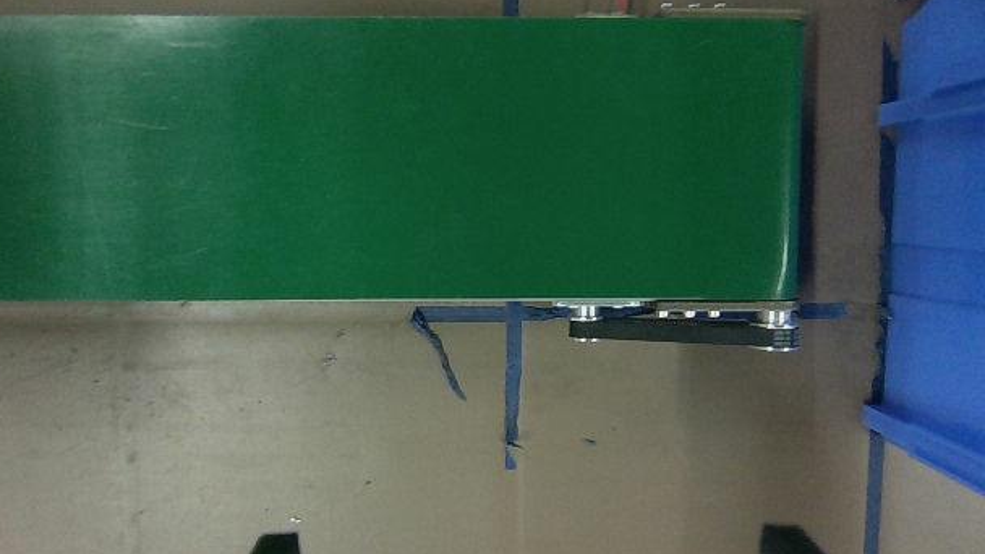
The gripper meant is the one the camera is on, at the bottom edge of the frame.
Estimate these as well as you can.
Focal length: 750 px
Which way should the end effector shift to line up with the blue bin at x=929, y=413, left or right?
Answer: Right, I think.
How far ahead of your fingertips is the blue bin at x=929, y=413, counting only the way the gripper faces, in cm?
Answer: About 26.8 cm.
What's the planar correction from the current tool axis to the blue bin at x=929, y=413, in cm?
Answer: The gripper should go 25.1 cm right and 5.1 cm down.
